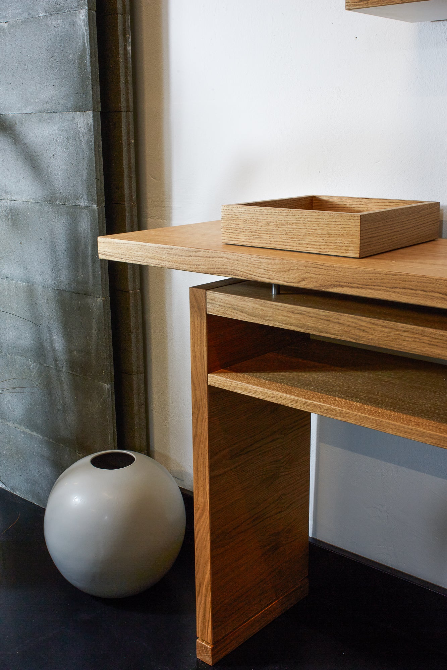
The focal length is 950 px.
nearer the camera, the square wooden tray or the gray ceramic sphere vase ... the square wooden tray
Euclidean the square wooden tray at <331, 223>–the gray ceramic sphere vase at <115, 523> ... 2.7ft
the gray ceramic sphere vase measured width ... 1.0ft
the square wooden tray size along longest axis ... 1.2ft
